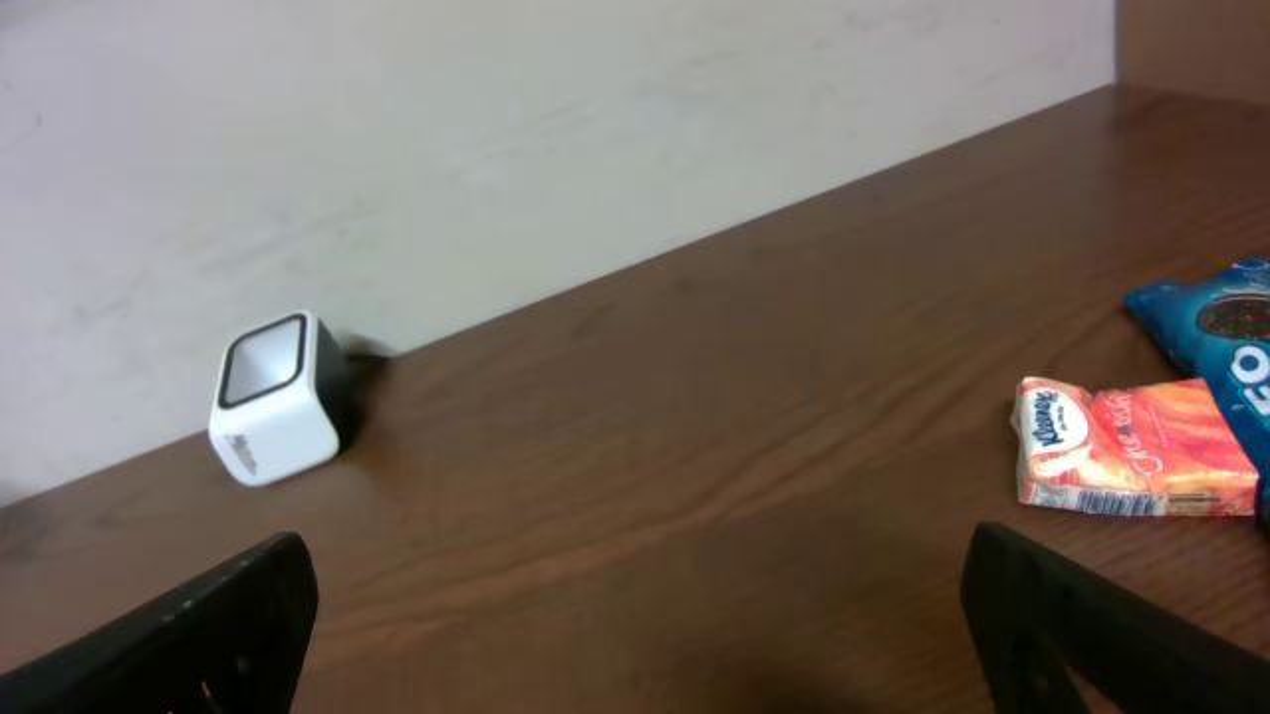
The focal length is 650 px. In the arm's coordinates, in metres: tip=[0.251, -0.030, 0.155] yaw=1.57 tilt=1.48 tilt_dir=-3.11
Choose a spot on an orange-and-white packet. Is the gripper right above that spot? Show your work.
Orange-and-white packet: pixel (1132, 449)
Where the gripper would land: below the image
Offset right in the image ≈ 0.157 m
Offset up in the image ≈ 0.134 m
Image right, in the arm's axes = (cos(yaw), sin(yaw)) = (cos(1.57), sin(1.57)) = (0.001, 1.000)
Image up, in the arm's axes = (-sin(yaw), cos(yaw)) = (-1.000, 0.001)
Move = offset right × image right + offset up × image up = 0.157 × (0.001, 1.000) + 0.134 × (-1.000, 0.001) = (-0.134, 0.157) m
Goal = tip + move = (0.251, -0.030) + (-0.134, 0.157) = (0.117, 0.127) m
Length of the move = √((-0.134)² + 0.157²) = 0.206 m
Lined up (within 0.02 m)? 0.206 ≥ 0.02, so no
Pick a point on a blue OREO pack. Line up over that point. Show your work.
Blue OREO pack: pixel (1205, 320)
Where the gripper would land: below the image
Offset right in the image ≈ 0.231 m
Offset up in the image ≈ 0.202 m
Image right, in the arm's axes = (cos(yaw), sin(yaw)) = (cos(1.57), sin(1.57)) = (0.001, 1.000)
Image up, in the arm's axes = (-sin(yaw), cos(yaw)) = (-1.000, 0.001)
Move = offset right × image right + offset up × image up = 0.231 × (0.001, 1.000) + 0.202 × (-1.000, 0.001) = (-0.202, 0.231) m
Goal = tip + move = (0.251, -0.030) + (-0.202, 0.231) = (0.049, 0.201) m
Length of the move = √((-0.202)² + 0.231²) = 0.307 m
Already lined up (within 0.02 m)? 0.307 ≥ 0.02, so no
